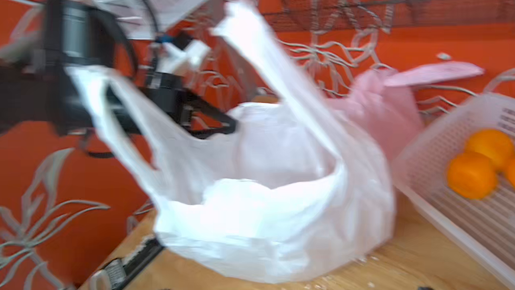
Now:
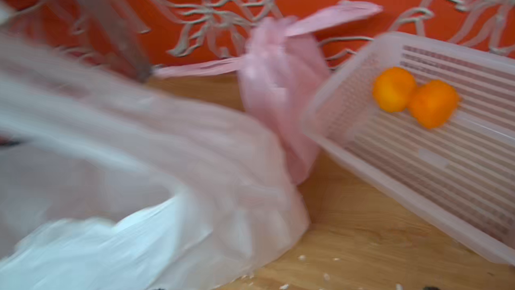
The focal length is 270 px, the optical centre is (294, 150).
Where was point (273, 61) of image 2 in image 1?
[371, 107]
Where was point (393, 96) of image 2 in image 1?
[487, 157]
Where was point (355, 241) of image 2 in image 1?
[424, 284]
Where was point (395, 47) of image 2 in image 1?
[494, 109]
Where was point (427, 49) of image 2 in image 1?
out of view
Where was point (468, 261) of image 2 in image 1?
out of view
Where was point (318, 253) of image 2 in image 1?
[386, 285]
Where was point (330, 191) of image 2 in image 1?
[405, 231]
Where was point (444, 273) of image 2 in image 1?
out of view
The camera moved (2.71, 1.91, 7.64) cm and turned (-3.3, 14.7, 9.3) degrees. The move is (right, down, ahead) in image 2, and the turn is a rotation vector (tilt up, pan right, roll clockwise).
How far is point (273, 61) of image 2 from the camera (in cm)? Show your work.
Match in image 1: (371, 107)
Lens distortion: small, but non-square pixels can throw off triangulation
Depth ≈ 42.4 cm
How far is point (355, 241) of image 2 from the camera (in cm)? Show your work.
Match in image 1: (424, 284)
Lens distortion: small, but non-square pixels can throw off triangulation
Depth ≈ 39.7 cm
